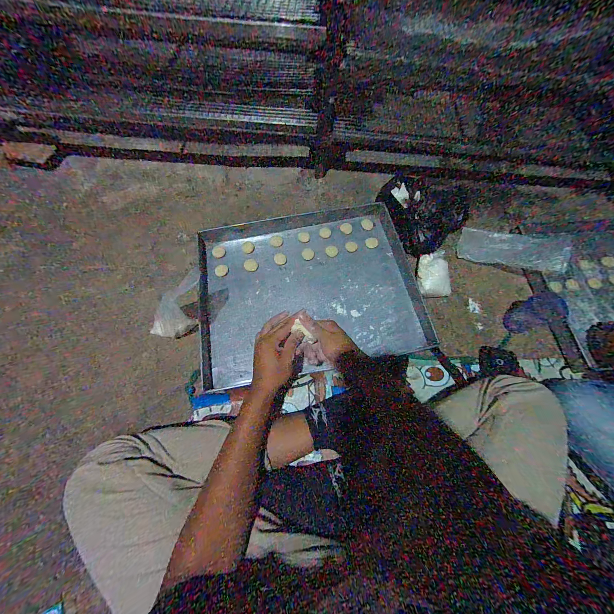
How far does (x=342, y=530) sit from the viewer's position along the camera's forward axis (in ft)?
1.400

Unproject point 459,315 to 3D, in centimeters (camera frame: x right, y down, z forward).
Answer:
(38.8, 2.1, 68.3)

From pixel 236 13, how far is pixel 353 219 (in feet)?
1.789

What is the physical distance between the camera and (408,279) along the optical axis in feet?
2.240

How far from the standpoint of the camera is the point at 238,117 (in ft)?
2.519

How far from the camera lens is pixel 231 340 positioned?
0.636 meters

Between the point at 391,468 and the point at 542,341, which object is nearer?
the point at 391,468

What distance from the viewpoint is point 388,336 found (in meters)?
0.641

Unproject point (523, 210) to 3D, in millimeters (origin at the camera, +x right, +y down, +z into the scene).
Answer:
(565, -251, 703)

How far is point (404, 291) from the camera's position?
0.679 meters

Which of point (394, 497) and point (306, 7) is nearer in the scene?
point (394, 497)

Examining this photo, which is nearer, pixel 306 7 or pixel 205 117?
pixel 306 7

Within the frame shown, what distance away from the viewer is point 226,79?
71.4 centimetres

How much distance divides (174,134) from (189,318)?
1.833ft

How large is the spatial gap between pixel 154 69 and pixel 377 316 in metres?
0.829

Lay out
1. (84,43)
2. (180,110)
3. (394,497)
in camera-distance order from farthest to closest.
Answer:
(180,110) > (84,43) > (394,497)

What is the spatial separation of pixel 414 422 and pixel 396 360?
15.5 centimetres

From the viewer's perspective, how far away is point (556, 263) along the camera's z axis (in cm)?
64.4

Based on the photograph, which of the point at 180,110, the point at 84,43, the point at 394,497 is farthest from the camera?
the point at 180,110

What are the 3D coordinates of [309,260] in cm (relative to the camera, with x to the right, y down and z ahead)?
(0.8, -12.6, 72.0)

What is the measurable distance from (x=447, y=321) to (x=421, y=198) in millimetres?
342

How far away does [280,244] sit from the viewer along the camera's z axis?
739 millimetres

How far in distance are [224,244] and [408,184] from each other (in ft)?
1.772
